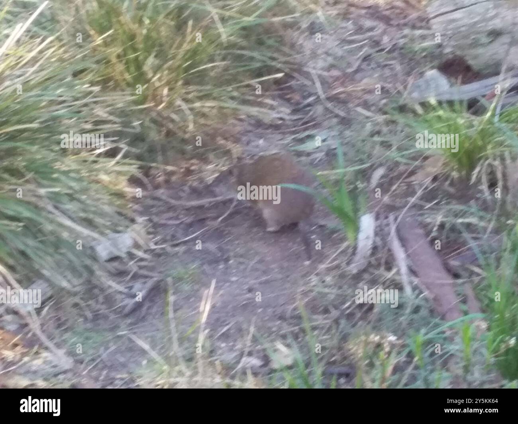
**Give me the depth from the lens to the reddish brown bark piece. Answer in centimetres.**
257 cm

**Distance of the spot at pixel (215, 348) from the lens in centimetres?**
253 cm

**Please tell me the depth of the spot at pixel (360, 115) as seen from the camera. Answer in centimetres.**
270 cm

